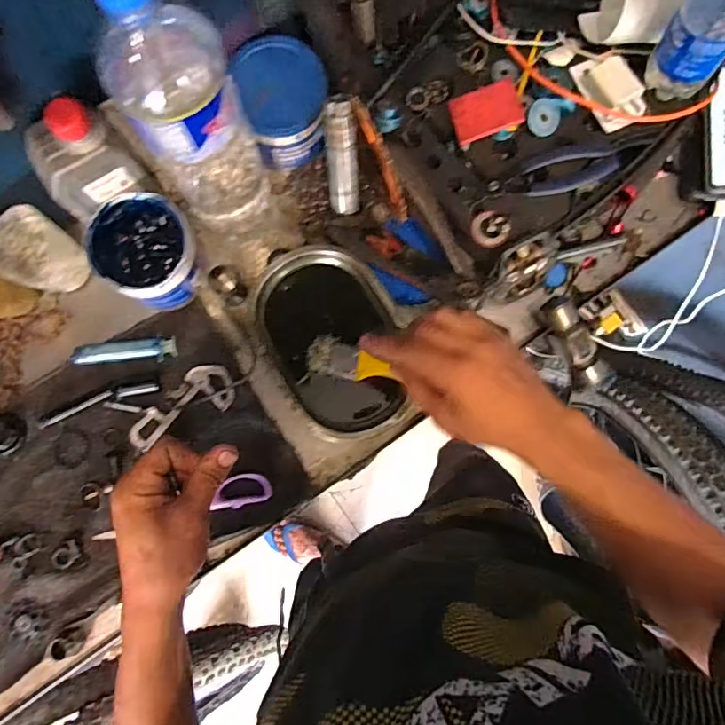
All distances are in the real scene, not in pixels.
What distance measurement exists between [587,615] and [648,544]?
0.240ft

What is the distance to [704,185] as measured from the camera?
0.59m

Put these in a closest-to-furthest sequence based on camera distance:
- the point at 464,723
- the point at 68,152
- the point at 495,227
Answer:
the point at 464,723 < the point at 68,152 < the point at 495,227

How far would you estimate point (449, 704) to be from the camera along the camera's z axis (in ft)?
0.79

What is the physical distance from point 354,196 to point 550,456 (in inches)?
13.36

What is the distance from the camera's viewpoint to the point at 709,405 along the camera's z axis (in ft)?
3.00

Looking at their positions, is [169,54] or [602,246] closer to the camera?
[169,54]

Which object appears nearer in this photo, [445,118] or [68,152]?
[68,152]

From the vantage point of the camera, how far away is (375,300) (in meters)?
0.58

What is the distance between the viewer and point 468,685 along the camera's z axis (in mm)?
245

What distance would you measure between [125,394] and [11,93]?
0.970ft

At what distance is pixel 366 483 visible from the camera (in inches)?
55.24

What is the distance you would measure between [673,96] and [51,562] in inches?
32.97

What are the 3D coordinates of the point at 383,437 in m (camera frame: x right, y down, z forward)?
(0.024, 0.083, 0.567)

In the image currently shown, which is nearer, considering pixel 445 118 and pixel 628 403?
pixel 445 118

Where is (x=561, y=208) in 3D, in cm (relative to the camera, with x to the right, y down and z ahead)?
(21.7, -16.9, 56.1)

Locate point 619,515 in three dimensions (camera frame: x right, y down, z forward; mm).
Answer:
(189, 112, 373)

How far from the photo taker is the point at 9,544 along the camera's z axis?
1.807 ft

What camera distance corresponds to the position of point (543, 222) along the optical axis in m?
0.55

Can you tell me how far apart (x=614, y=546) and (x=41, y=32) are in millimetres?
604

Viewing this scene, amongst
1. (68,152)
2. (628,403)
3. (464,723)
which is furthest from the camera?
(628,403)

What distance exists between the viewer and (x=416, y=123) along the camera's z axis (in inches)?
22.69

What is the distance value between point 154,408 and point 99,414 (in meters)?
0.06
